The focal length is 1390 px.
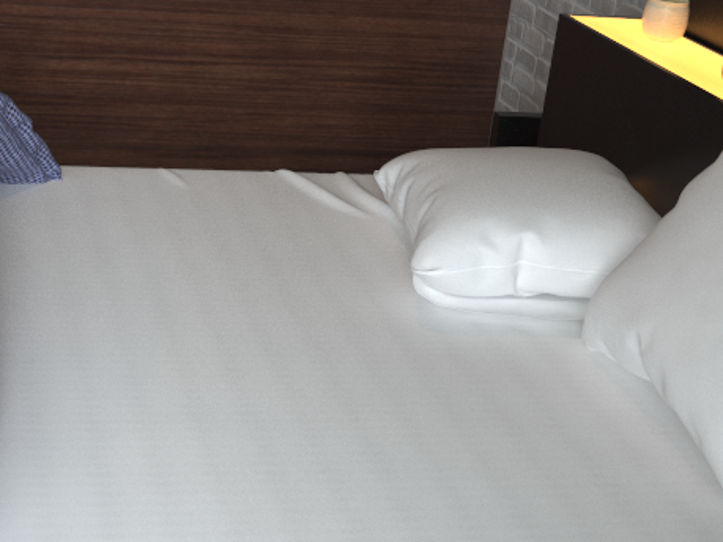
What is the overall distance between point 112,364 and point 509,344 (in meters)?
0.63

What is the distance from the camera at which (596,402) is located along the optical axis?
2057 millimetres

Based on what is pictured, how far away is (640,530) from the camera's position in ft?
5.75

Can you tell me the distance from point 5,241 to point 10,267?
110mm

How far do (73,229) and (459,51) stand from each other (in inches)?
73.6

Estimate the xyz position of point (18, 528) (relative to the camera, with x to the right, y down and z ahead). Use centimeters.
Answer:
(-39, 29, 156)

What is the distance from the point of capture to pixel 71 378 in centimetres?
190

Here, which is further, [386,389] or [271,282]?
[271,282]

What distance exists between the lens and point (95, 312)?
211cm

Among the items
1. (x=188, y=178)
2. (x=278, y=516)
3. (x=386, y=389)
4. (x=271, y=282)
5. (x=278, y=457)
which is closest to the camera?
(x=278, y=516)

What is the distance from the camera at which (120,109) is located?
3.81 metres

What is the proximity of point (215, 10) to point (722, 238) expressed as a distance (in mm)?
2111

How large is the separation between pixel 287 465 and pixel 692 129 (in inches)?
43.8

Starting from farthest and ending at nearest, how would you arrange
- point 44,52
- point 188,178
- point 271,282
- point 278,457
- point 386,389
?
point 44,52 > point 188,178 > point 271,282 > point 386,389 > point 278,457

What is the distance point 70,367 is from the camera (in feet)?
6.33

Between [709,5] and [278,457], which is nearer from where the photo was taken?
[278,457]

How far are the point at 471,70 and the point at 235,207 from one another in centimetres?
160

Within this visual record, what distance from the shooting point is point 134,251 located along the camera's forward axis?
7.73ft

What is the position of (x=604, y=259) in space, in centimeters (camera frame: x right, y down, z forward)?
(38, -2, 227)

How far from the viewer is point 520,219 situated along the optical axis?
227 centimetres

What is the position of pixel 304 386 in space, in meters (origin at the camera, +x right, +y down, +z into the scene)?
(-0.08, 0.16, 1.98)

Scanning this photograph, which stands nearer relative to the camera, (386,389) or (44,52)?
(386,389)

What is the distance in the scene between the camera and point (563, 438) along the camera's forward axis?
194 cm
